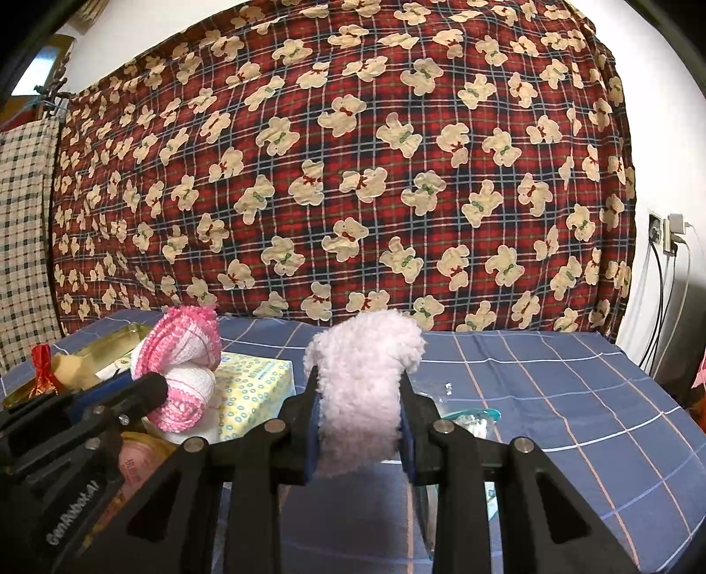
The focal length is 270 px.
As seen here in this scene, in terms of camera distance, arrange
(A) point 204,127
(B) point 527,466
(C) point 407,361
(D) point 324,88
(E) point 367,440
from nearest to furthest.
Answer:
(B) point 527,466 < (E) point 367,440 < (C) point 407,361 < (D) point 324,88 < (A) point 204,127

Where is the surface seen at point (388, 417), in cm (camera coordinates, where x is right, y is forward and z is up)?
(1.1, 8.5, -3.8)

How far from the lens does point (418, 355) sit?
11.0 centimetres

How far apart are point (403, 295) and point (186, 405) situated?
0.393 meters

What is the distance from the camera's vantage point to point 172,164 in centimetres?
39.0

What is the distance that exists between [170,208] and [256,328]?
0.301m

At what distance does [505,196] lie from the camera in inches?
15.10

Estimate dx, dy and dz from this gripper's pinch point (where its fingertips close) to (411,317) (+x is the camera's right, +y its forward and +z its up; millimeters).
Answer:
(97, 344, 13)

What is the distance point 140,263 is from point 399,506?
66.4cm

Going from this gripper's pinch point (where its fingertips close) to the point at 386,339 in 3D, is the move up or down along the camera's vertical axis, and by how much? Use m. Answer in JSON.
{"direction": "up", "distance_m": 0.023}

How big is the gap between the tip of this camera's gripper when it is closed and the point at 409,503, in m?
0.117

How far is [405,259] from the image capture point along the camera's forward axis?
0.442 m

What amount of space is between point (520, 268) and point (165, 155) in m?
0.715

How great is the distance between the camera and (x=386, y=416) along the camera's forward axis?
3.36 inches

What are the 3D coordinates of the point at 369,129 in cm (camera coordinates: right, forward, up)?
(2.0, 36.2, 27.4)

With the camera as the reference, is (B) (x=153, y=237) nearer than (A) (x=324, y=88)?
No

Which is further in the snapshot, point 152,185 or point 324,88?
point 152,185

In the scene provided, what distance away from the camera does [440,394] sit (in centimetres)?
29.0

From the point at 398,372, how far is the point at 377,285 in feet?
1.206

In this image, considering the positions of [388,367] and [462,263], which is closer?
[388,367]

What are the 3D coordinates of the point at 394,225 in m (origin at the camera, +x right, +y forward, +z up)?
(0.061, 0.416, 0.125)

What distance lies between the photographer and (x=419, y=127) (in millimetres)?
360

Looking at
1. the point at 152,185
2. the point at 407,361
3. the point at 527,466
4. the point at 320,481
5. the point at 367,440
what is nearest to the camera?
the point at 527,466

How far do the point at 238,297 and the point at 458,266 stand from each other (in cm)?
40.1

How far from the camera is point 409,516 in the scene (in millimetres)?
144

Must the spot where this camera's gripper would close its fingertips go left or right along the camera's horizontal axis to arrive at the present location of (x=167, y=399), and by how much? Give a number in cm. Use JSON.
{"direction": "left", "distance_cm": 9.9}

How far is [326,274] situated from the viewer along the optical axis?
45.3 cm
